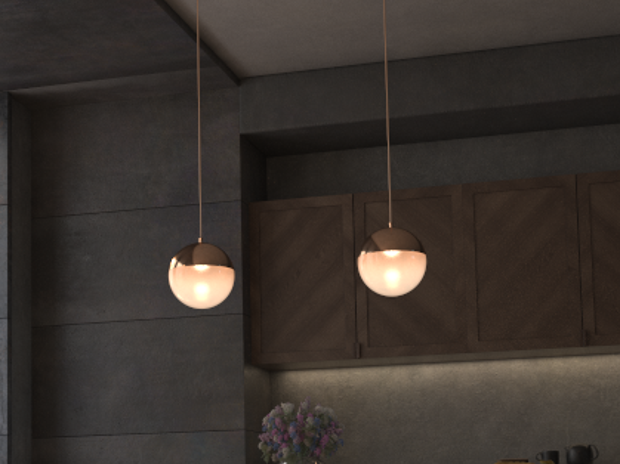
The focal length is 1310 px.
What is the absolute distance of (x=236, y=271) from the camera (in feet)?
22.2

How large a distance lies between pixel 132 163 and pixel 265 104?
79cm

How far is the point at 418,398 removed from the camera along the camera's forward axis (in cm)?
689

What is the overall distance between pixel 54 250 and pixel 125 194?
0.50m

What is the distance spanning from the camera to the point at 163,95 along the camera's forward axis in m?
7.08

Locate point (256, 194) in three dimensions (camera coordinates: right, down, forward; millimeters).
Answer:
(-290, -200, 7143)

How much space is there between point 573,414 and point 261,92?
7.63 feet

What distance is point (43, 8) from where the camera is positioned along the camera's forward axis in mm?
5875

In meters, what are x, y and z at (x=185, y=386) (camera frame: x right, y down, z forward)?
(-0.64, 0.80, 6.72)

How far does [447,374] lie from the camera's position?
22.6 feet

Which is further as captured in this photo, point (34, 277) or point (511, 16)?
point (34, 277)

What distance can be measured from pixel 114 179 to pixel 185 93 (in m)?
0.59

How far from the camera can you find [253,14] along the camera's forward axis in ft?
20.2

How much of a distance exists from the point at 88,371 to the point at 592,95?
293cm

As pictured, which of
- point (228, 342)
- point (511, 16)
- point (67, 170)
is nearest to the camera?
point (511, 16)

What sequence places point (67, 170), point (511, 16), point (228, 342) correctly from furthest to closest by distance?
point (67, 170) → point (228, 342) → point (511, 16)

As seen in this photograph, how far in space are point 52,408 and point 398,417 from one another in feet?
6.06

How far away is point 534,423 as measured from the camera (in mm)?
6715

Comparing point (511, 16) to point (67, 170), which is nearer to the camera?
point (511, 16)

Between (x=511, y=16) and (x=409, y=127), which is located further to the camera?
(x=409, y=127)

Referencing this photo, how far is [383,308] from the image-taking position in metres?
6.68

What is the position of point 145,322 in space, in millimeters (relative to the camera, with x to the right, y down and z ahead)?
(-864, 478, 6847)

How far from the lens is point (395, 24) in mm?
6319
